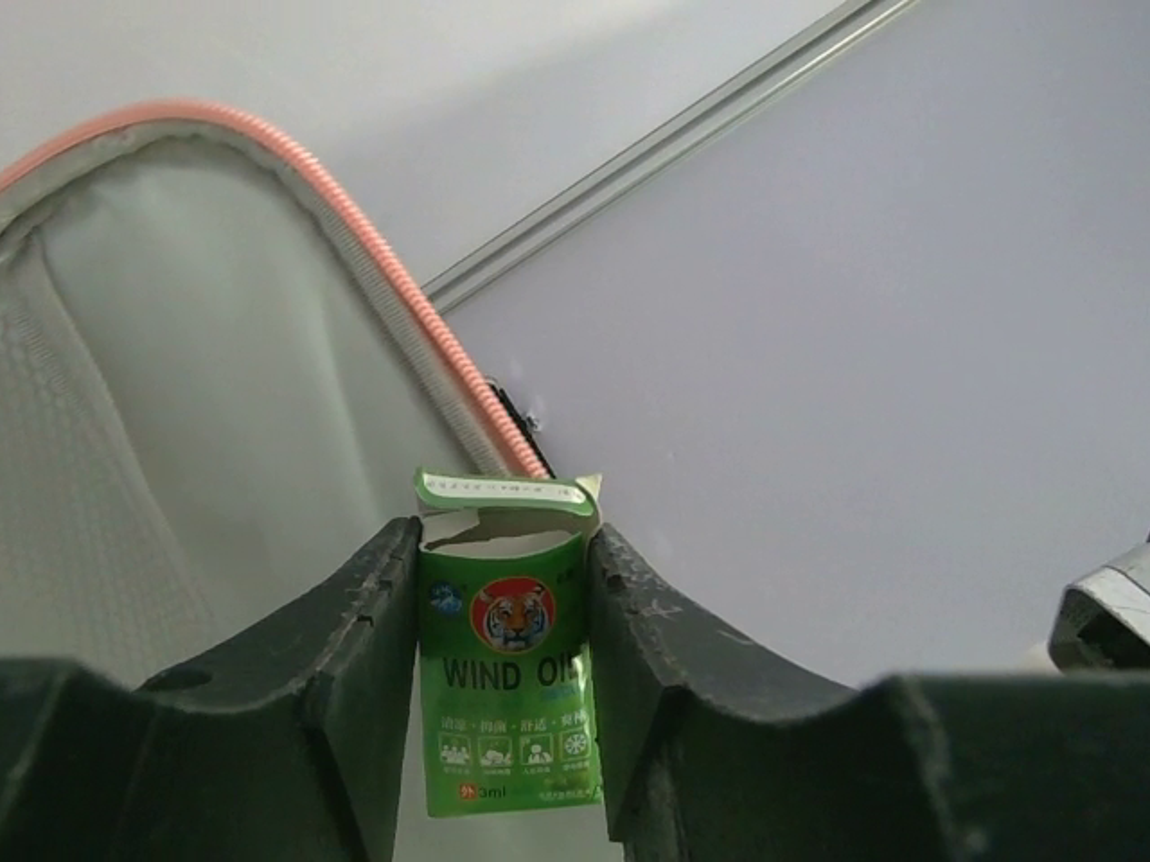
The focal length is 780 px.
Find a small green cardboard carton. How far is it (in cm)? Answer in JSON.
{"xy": [509, 528], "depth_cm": 12.3}
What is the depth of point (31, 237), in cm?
15.9
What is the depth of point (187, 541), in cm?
18.1
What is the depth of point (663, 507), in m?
0.730
